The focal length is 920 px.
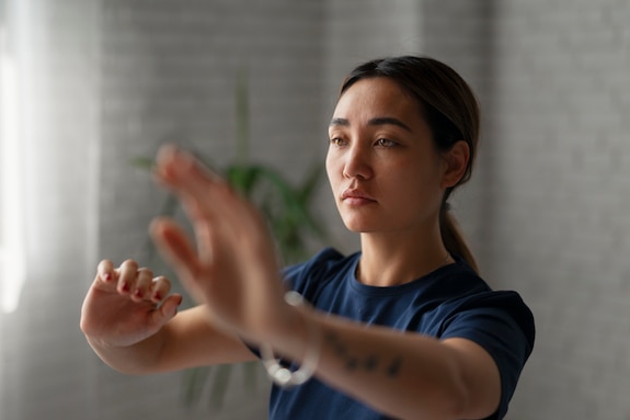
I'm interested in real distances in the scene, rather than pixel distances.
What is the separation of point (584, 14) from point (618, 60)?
24 centimetres

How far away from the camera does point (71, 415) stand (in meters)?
3.34

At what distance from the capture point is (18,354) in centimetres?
312

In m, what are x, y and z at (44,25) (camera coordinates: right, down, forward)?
(-0.92, -0.63, 3.13)

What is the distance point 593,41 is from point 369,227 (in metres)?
2.42

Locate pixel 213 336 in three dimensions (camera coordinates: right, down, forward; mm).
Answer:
(-212, 262, 1903)

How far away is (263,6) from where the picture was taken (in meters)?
3.95

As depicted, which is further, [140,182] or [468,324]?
[140,182]

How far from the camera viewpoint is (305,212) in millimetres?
2902

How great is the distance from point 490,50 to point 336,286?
8.19 ft

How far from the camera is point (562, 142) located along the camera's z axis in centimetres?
392

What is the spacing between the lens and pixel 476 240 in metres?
4.24

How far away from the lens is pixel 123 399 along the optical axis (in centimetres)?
355

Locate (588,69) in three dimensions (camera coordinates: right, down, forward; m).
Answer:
(1.14, -0.58, 3.81)

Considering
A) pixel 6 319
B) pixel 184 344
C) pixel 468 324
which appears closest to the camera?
pixel 468 324

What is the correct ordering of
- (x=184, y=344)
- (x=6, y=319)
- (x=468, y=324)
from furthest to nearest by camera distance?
1. (x=6, y=319)
2. (x=184, y=344)
3. (x=468, y=324)

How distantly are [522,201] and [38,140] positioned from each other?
2.11 metres

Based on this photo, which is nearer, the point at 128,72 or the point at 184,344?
the point at 184,344

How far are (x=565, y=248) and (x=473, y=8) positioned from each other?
114cm

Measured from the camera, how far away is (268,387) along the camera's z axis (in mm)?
4215

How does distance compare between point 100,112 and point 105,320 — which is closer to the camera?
point 105,320

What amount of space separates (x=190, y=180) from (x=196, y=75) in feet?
8.94

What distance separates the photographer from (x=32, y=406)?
3.19 m
